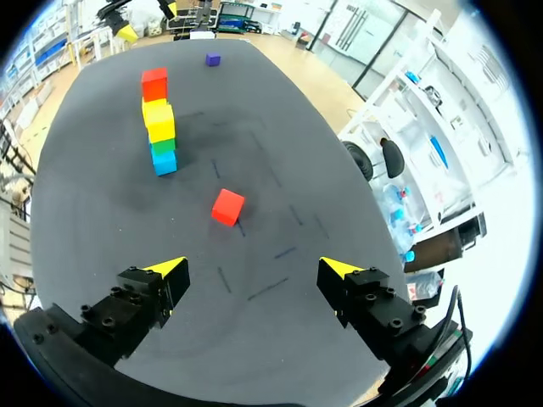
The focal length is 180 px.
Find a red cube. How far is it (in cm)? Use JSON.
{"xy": [226, 208], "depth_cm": 20.3}
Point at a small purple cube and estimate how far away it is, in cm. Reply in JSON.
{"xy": [212, 58], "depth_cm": 35.2}
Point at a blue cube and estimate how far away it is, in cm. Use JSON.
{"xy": [165, 163], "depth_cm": 20.6}
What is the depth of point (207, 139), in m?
0.269
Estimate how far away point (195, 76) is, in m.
0.335
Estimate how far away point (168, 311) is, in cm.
6.8
